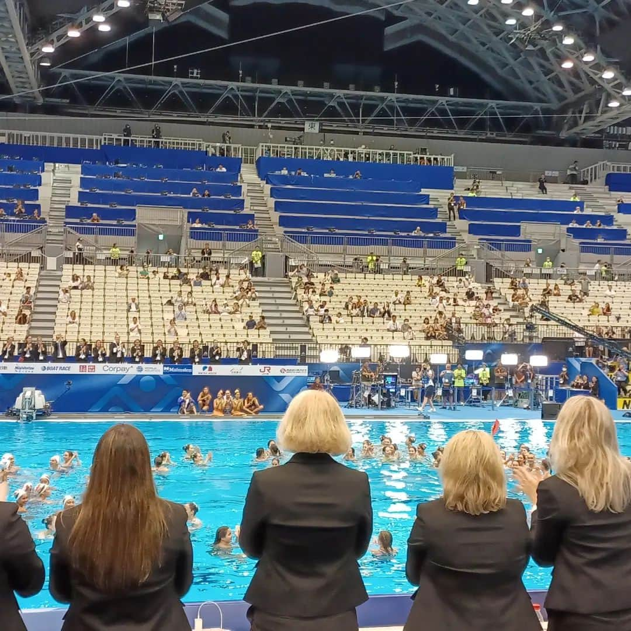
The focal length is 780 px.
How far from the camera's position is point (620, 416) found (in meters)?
23.1

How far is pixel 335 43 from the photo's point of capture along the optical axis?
4134cm

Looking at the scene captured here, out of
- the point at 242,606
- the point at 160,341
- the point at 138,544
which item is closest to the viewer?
the point at 138,544

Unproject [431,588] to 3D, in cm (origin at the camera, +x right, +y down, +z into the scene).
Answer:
(49, 114, 325)

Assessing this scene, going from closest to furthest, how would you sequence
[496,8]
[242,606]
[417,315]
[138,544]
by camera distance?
1. [138,544]
2. [242,606]
3. [417,315]
4. [496,8]

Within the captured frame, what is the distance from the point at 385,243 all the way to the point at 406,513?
73.1ft

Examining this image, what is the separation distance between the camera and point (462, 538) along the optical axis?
10.3 feet

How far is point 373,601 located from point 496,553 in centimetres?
199

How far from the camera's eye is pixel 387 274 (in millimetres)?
31156

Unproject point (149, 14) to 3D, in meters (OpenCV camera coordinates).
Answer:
(-6.76, -12.23, 31.64)

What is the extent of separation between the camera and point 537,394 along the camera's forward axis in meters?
24.8

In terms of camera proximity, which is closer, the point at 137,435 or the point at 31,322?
the point at 137,435

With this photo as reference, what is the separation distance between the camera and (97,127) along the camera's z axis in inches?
1586

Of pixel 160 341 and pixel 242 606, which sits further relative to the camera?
pixel 160 341

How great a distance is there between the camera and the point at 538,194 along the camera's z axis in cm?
4159

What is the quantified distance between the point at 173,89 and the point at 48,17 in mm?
9790

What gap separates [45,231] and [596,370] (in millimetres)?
20760

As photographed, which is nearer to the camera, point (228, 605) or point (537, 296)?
point (228, 605)

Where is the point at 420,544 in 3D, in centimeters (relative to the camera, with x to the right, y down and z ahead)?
(43, 94, 321)

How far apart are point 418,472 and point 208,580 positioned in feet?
22.1

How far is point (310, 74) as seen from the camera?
41.7m

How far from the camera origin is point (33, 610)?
4.59m

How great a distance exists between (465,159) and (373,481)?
33.1 m
